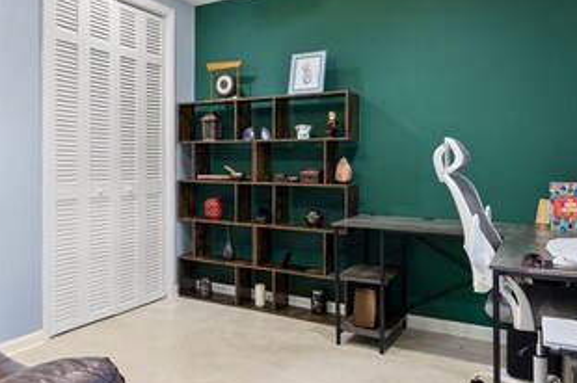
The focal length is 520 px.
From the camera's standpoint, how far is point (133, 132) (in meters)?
3.96

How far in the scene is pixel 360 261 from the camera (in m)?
4.06

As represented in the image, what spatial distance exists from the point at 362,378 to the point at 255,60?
256cm

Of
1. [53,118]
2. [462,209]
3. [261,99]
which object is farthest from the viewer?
[261,99]

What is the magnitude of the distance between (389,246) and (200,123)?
1907 mm

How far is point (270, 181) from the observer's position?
4.14 meters

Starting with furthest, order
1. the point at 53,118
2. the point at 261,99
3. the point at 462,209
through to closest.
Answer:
the point at 261,99 > the point at 53,118 > the point at 462,209

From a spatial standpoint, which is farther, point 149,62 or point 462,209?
point 149,62

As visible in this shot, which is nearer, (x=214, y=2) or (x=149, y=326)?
(x=149, y=326)

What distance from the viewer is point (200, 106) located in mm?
4571

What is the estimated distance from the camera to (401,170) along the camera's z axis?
388cm

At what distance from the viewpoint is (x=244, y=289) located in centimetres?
441

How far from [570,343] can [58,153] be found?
2.96 m

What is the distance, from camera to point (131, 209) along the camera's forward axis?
398 centimetres

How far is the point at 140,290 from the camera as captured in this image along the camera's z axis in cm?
411

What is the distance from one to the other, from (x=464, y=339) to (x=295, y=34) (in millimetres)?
2498

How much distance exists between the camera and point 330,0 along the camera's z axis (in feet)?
13.1

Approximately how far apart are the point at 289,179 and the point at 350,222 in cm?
74

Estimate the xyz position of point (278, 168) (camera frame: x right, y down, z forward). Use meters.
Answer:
(-0.11, -0.21, 4.30)

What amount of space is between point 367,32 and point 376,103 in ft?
1.76

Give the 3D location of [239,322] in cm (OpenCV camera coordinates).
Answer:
(-38, 93, 387)

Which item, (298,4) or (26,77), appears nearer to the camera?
(26,77)

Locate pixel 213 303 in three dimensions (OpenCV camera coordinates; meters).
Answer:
(-0.65, 0.91, 4.34)
